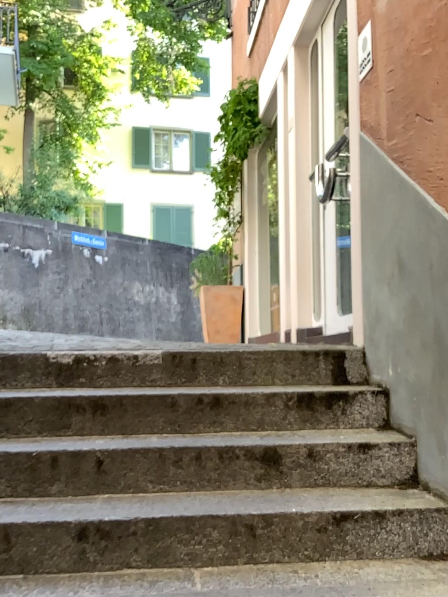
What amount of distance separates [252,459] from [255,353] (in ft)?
2.33

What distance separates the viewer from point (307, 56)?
4.37 meters

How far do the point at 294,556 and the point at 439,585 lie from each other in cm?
43

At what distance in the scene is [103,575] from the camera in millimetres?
1948

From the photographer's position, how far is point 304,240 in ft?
15.1

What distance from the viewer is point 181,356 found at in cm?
304

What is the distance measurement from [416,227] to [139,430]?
1255 millimetres

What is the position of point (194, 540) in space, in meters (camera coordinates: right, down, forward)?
(-0.09, 0.74, 2.10)

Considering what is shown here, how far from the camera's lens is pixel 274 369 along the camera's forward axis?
2986 mm

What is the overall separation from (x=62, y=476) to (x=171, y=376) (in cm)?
72

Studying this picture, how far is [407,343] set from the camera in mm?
2575

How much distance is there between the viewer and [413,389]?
8.21ft

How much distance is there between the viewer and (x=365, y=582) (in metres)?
1.90

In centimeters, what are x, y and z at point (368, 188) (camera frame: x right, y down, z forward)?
(64, -48, 307)

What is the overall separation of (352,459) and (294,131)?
285cm

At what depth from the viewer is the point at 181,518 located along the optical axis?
2136mm

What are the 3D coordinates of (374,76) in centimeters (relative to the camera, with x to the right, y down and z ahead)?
(65, -95, 299)
